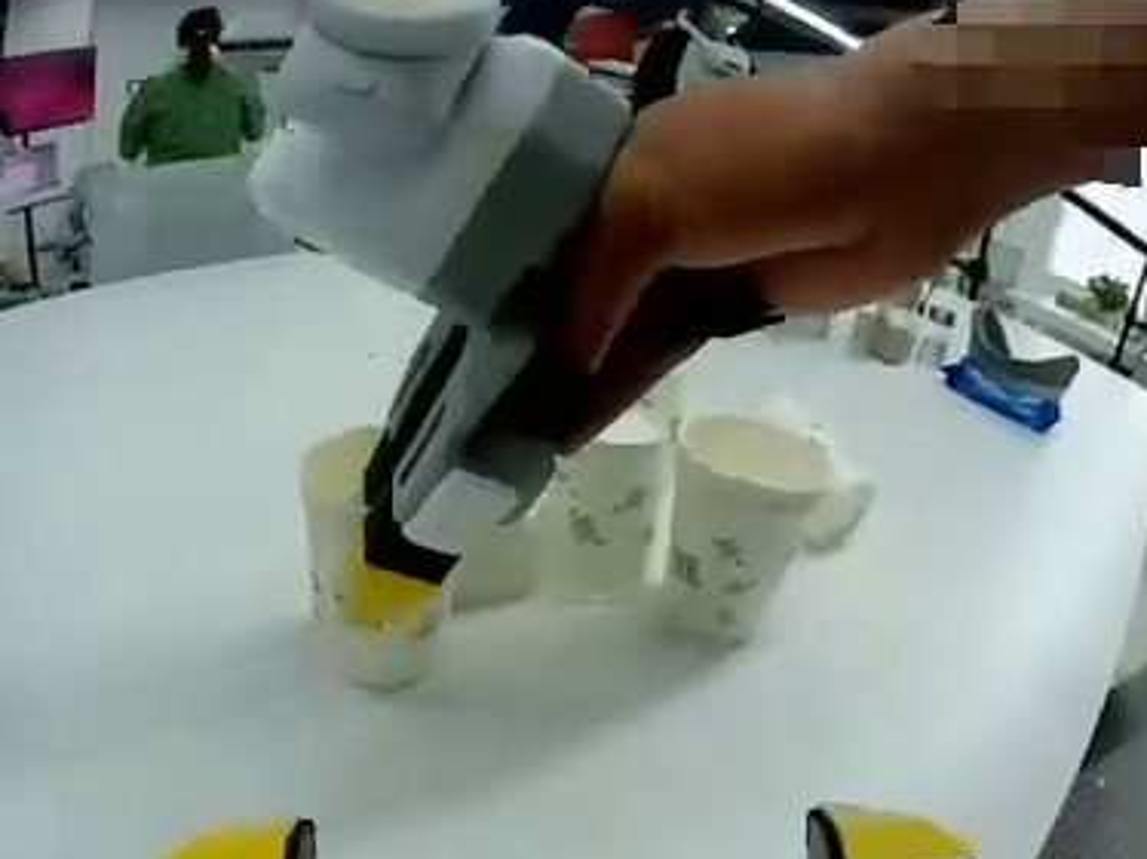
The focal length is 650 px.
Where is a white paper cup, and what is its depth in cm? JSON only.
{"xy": [728, 584], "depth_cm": 28.7}
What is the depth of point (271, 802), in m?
0.210
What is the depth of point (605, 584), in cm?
32.3
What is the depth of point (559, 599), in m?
0.326
